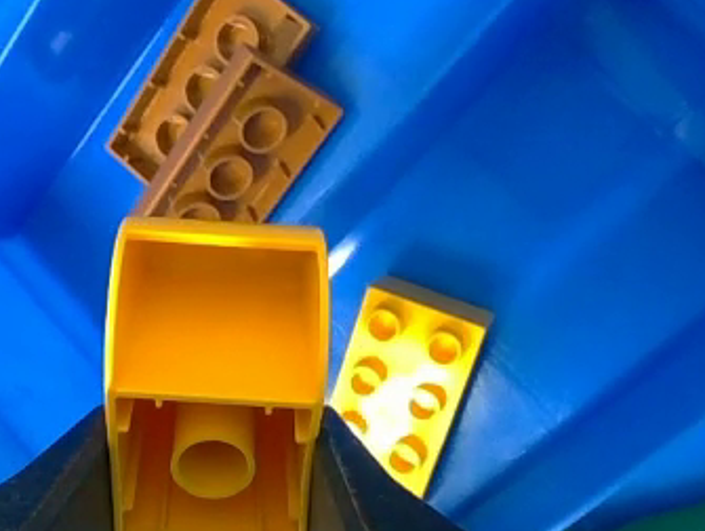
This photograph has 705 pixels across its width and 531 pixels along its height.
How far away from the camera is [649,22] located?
0.681 feet

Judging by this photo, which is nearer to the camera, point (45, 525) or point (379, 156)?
point (45, 525)

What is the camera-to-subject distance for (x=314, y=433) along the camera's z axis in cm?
12.4

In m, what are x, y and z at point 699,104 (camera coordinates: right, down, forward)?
(0.080, -0.037, 0.207)

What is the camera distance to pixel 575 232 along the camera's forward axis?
0.219 m

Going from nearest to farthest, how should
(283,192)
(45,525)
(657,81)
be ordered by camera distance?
1. (45,525)
2. (657,81)
3. (283,192)

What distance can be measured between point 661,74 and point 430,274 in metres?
0.074

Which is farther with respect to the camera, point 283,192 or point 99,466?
point 283,192

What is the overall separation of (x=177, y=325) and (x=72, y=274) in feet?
0.485

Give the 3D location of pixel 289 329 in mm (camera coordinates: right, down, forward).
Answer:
(-10, 10, 132)

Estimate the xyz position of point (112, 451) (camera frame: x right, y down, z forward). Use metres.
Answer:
(-0.036, 0.028, 0.121)

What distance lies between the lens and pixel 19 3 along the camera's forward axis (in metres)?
0.255

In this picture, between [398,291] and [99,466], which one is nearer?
[99,466]

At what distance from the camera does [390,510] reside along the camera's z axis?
95 mm

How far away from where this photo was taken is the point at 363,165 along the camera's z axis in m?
0.224

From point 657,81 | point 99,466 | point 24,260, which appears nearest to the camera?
point 99,466

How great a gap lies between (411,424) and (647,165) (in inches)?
3.39

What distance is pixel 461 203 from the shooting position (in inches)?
8.88

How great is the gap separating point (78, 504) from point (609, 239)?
15.8 cm

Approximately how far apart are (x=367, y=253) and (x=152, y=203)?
0.061 meters

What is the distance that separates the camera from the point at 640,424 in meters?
0.189

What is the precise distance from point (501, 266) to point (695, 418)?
0.071 meters

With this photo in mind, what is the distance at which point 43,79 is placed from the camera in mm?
213
